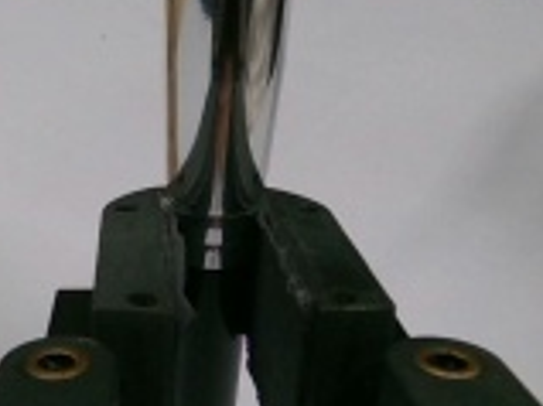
How much further away from here is point (370, 42) than point (59, 131) in cm?
9.9cm
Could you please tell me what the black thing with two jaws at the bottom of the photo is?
A gripper
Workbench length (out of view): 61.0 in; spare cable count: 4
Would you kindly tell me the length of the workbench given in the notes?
The workbench is 61.0 in long.
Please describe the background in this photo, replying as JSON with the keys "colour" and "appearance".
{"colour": "light grey", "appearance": "mostly plain"}
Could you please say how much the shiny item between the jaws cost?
Can't tell from the photo
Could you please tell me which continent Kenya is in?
Africa
Need the closer of point (59, 397) and the spot near (213, 185) to the camera.
point (59, 397)
